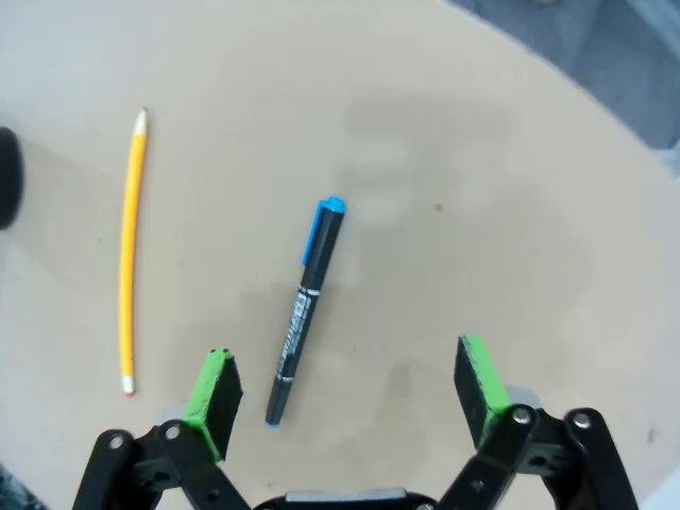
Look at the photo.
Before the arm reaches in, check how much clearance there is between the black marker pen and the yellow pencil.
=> approximately 9.3 cm
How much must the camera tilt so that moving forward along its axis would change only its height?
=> approximately 13°
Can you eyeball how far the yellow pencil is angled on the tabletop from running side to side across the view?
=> approximately 79°
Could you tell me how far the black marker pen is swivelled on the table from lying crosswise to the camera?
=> approximately 73°
